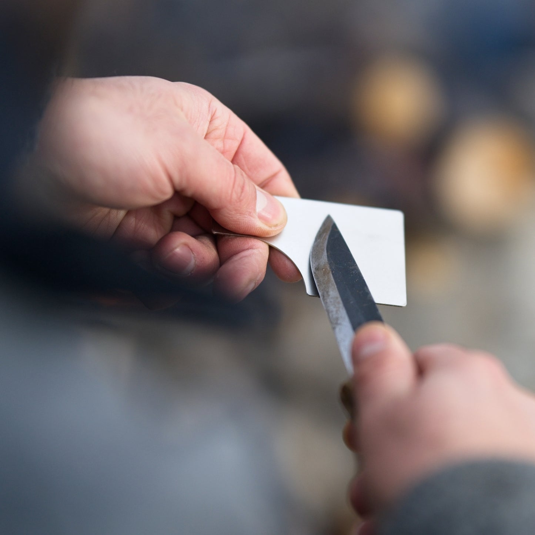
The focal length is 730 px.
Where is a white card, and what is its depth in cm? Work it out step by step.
Location: (358, 235)
Edge pixels: (215, 227), (404, 263)
Size in pixels = √((404 − 215)² + (263 − 227)²) = 192 px
Physical size ≈ 9.0 cm
Depth = focal length × physical size / size in pixels = 730 × 9.0 / 192 = 34.2 cm
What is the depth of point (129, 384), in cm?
35.0
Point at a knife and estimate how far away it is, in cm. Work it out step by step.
Location: (341, 288)
Edge pixels: (324, 218), (352, 374)
Size in pixels = √((352 − 324)² + (374 − 218)²) = 158 px
Physical size ≈ 6.5 cm
Depth = focal length × physical size / size in pixels = 730 × 6.5 / 158 = 30.0 cm
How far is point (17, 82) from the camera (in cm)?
31.6
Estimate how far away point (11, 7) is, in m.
0.341
